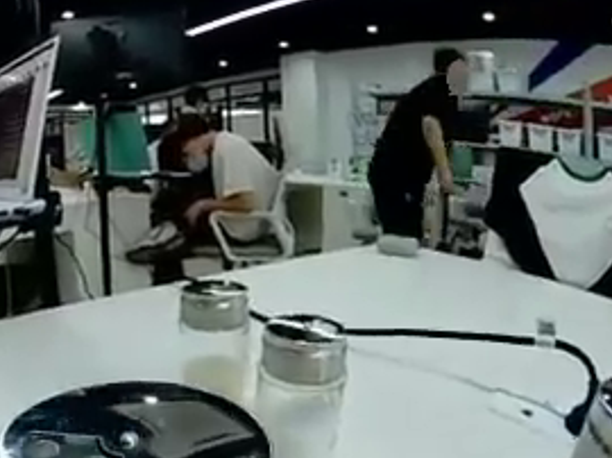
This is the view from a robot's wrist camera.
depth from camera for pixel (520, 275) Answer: Approx. 866 mm
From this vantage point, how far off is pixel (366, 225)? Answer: Approx. 3301 mm
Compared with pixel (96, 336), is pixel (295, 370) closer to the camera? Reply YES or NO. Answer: YES
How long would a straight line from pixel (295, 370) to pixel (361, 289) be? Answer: Approx. 453 mm
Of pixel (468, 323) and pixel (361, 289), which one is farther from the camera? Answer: Pixel (361, 289)
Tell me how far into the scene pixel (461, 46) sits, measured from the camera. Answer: Approx. 5132 mm
